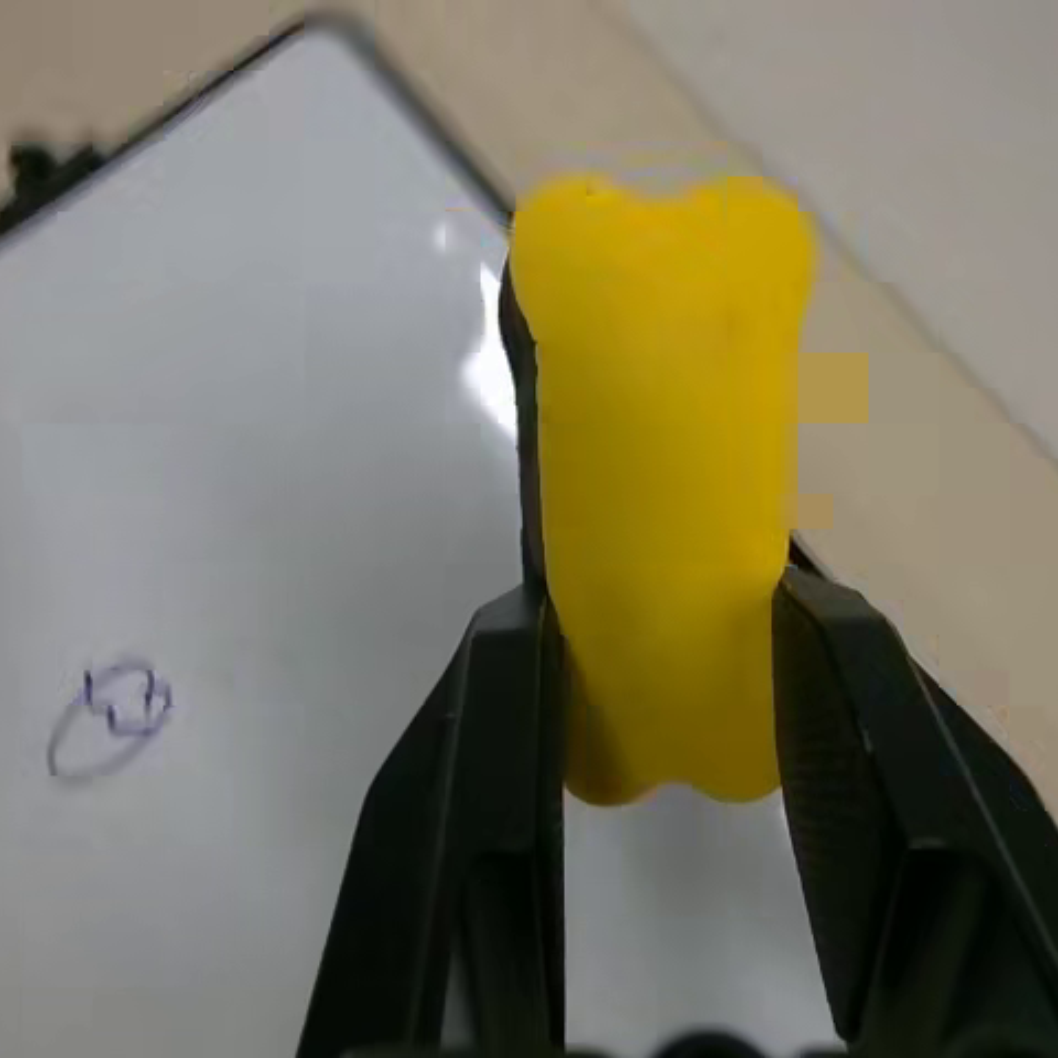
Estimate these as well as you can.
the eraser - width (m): 0.029
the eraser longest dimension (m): 0.064
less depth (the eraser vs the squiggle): eraser
